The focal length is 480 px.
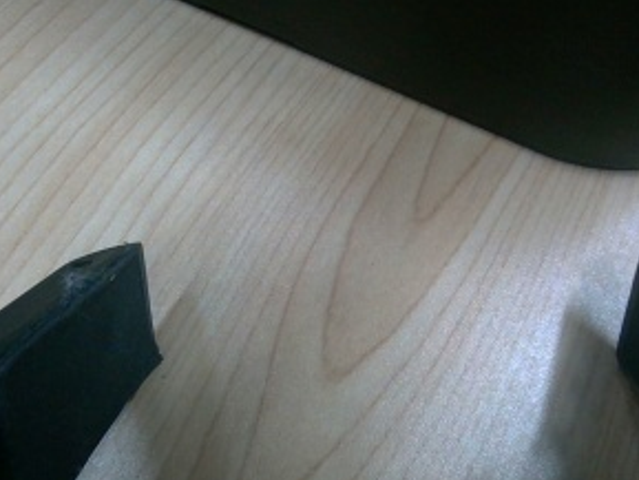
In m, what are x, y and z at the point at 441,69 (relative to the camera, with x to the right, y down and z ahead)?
(0.027, -0.038, 0.106)

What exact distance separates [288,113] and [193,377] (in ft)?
0.22

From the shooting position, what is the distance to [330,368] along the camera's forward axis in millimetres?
93

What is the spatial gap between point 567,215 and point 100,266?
95 mm

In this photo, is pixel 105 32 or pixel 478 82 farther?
pixel 105 32

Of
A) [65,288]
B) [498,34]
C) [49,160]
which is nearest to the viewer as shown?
[65,288]

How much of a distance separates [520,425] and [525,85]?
67mm

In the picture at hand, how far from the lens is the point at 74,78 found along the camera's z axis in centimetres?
12.8

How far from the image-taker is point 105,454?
0.09 meters

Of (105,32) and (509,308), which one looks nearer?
(509,308)

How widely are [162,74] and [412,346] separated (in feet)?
0.31

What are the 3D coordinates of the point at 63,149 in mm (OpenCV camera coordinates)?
(-62, -22, 118)

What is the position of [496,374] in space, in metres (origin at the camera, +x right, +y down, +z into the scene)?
(0.034, 0.026, 0.091)

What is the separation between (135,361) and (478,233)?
0.07 meters

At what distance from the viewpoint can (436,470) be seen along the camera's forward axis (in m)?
0.08

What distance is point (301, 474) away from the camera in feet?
0.28

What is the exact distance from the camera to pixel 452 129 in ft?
0.38

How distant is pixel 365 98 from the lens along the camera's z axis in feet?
0.40

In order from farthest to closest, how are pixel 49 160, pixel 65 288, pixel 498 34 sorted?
pixel 49 160
pixel 498 34
pixel 65 288

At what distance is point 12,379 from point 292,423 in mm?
48

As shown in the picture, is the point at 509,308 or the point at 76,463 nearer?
the point at 76,463

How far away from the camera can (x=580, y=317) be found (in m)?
0.10

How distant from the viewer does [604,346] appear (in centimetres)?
9.2
